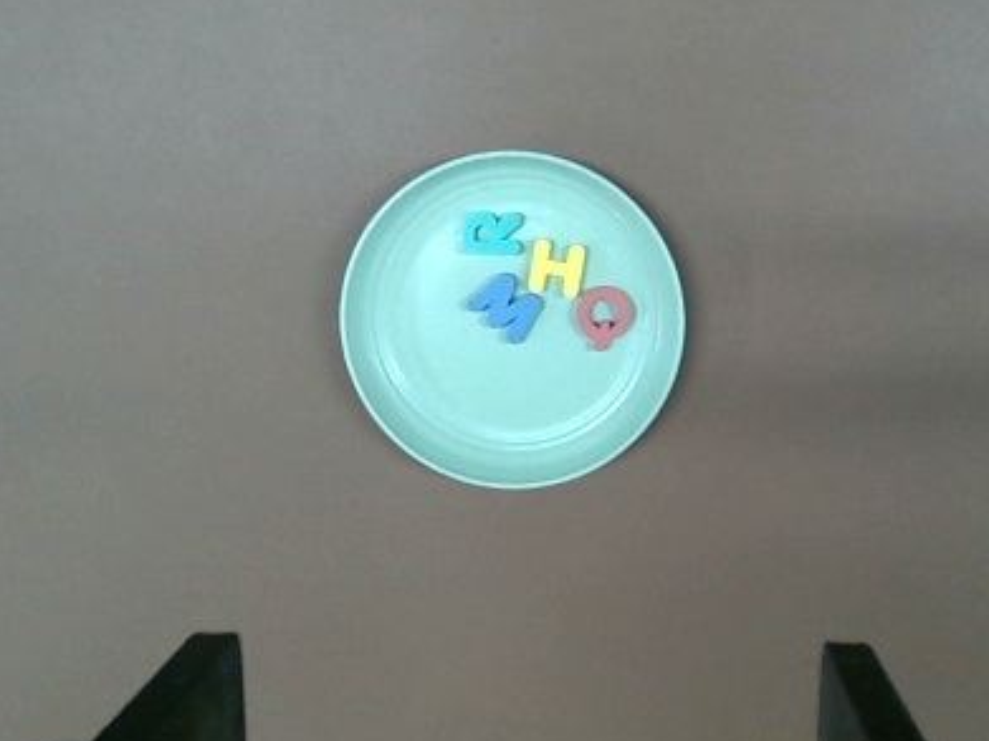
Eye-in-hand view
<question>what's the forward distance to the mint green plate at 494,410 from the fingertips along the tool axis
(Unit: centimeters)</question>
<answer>43.3 centimeters</answer>
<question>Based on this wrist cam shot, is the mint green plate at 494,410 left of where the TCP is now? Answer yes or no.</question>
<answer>Yes</answer>
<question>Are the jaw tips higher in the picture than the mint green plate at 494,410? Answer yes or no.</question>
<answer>No</answer>
